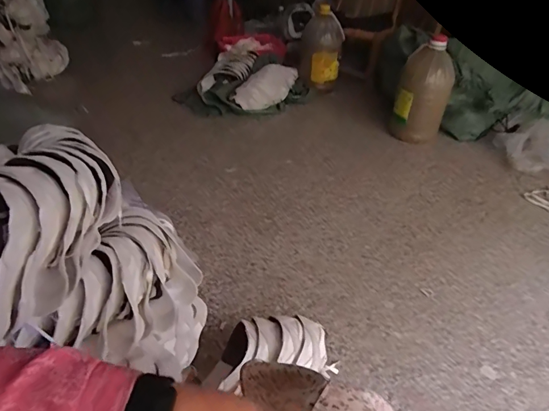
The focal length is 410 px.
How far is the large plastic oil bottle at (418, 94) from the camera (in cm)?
158.6
